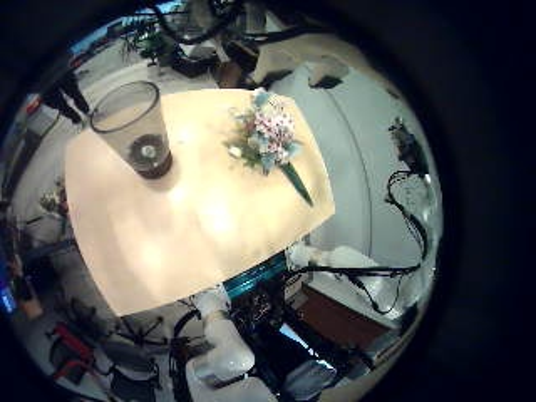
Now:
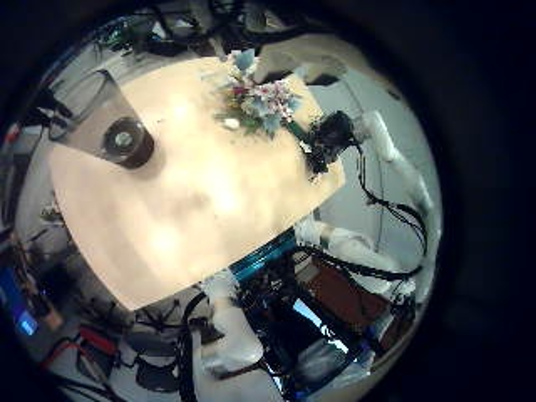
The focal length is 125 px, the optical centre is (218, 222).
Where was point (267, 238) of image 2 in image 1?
[258, 260]
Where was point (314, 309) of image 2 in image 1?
[302, 332]
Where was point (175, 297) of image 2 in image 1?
[160, 313]
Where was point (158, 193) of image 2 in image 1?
[167, 206]
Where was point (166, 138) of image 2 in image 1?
[182, 157]
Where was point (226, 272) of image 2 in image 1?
[220, 287]
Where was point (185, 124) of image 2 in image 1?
[199, 150]
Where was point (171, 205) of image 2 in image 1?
[177, 218]
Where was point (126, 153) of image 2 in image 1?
[149, 164]
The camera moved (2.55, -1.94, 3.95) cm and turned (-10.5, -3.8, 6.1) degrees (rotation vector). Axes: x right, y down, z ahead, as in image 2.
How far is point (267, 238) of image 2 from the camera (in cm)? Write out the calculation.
Same point in image 1: (258, 260)
Lens distortion: small
With the camera's turn undone = (258, 260) rotated by (10.5, 3.8, -6.1) degrees = (268, 232)
Shift in y = 232 - 238 = -6 px, too small to triangulate
Estimated depth ≈ 42.5 cm
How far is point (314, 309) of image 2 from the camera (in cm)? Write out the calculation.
Same point in image 1: (302, 332)
Lens distortion: too large to triangulate
Estimated depth ≈ 55.5 cm
